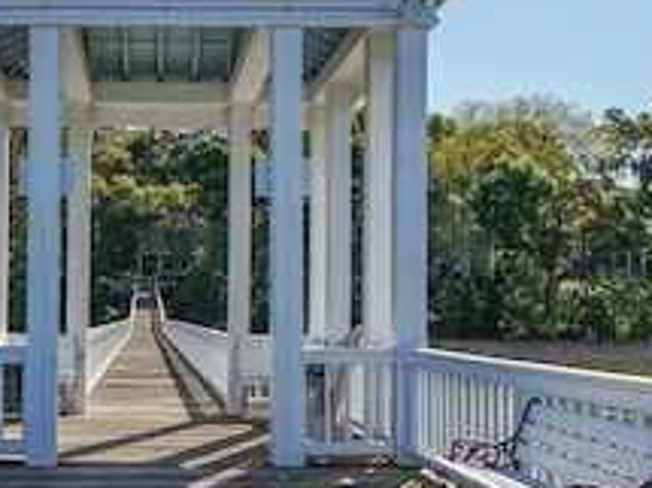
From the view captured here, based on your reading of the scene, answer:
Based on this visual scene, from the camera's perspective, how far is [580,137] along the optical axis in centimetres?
5200

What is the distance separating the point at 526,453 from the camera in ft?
14.6

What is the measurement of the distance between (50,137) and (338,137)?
3.61 m

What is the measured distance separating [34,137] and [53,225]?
0.57 m

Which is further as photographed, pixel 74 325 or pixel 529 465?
pixel 74 325

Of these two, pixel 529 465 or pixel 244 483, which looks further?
pixel 244 483

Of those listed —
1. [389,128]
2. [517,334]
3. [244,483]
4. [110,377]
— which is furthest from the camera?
[517,334]

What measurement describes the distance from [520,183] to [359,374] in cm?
3373

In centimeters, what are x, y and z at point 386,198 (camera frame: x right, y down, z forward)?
(40, -33, 741)

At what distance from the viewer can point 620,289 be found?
131 feet

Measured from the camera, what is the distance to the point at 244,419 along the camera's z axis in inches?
330

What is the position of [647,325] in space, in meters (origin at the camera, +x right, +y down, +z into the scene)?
(11.52, 3.14, 39.28)

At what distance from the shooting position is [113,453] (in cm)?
649

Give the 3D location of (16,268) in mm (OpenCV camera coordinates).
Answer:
(-10690, 800, 32038)

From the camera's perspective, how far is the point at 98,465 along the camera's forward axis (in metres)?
6.03

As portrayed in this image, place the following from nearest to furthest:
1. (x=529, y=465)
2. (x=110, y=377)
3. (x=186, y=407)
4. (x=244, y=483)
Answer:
1. (x=529, y=465)
2. (x=244, y=483)
3. (x=186, y=407)
4. (x=110, y=377)

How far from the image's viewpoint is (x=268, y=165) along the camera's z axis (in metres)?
6.44

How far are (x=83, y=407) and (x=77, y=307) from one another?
1851 millimetres

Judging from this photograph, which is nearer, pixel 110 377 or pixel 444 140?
pixel 110 377

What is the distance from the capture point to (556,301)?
4025cm

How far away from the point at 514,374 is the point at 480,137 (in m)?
40.3

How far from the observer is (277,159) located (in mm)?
6306

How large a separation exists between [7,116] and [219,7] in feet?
12.7
